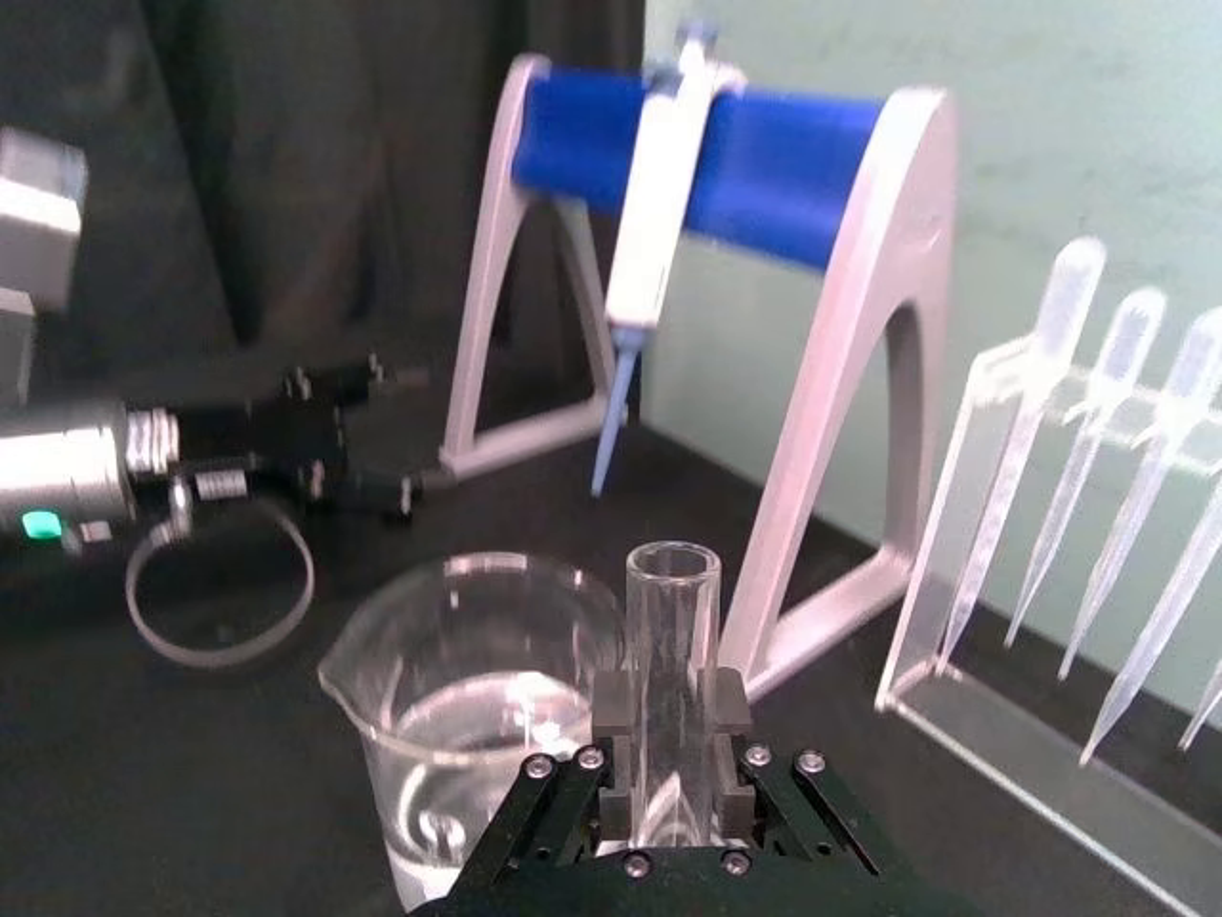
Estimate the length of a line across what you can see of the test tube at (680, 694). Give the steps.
Real size ≈ 1.5 cm
Opposite edges: (632, 694), (713, 694)
Size in the image = 713 - 632 = 81 px
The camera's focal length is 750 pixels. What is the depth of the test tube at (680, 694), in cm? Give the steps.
Depth = focal length * real size / size in the image = 750 * 1.5 / 81 = 13.9 cm
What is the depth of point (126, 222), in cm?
64.8
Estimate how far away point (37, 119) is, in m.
0.582
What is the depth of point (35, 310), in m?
0.267
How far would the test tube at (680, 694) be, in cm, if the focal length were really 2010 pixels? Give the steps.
Depth = focal length * real size / size in the image = 2010 * 1.5 / 81 = 37.2 cm
